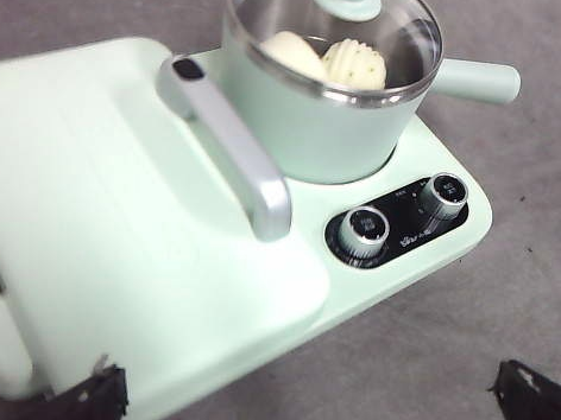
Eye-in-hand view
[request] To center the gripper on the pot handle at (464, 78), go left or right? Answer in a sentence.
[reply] I'm going with right.
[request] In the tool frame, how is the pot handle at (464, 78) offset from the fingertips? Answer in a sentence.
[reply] You'd move 11.8 cm right, 4.9 cm up and 34.4 cm forward.
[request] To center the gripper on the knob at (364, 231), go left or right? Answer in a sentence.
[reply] I'm going with right.
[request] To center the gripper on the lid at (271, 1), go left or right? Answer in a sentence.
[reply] I'm going with left.
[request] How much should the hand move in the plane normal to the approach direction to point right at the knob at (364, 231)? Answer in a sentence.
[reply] To line the gripper up with the knob at (364, 231) in its own frame, it should move 3.4 cm right and 4.7 cm down.
